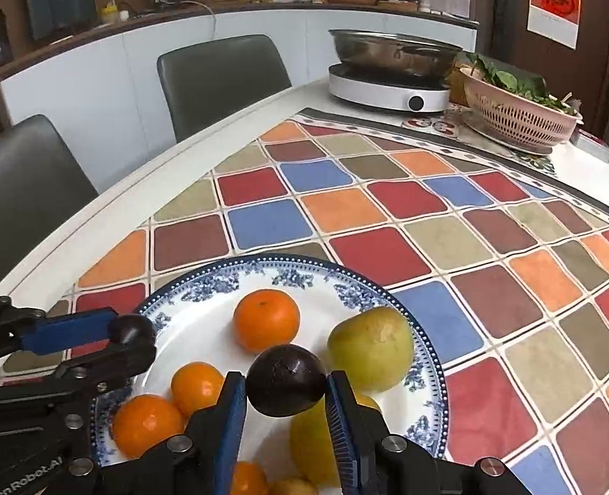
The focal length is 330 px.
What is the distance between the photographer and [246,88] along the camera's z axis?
756mm

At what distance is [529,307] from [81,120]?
100.2 centimetres

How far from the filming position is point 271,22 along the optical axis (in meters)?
1.269

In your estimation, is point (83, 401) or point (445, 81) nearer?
point (83, 401)

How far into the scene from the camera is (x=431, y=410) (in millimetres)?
161

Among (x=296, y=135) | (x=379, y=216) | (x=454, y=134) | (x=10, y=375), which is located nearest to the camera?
(x=10, y=375)

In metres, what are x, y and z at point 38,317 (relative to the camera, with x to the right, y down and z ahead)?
(-0.134, 0.031, 0.127)

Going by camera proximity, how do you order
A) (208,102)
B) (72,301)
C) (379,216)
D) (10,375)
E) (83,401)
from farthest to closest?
1. (208,102)
2. (379,216)
3. (72,301)
4. (10,375)
5. (83,401)

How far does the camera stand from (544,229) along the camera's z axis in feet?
1.036

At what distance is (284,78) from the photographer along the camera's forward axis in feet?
2.742

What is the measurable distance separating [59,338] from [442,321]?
0.241 metres

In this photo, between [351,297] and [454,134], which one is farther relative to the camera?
[454,134]

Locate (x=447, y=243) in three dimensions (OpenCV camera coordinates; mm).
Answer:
(132, -6, 289)

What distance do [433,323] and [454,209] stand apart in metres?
0.163

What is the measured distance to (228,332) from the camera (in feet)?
0.698

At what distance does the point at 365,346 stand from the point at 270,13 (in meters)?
1.575

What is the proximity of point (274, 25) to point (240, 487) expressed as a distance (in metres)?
1.639

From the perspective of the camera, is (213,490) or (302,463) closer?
(213,490)

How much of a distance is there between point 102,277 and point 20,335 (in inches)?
6.06

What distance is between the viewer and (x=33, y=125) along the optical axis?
512 millimetres

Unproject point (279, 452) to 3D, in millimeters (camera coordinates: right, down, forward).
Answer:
(-12, 108, 153)

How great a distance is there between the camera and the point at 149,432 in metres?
0.130

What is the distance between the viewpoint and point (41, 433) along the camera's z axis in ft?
0.228
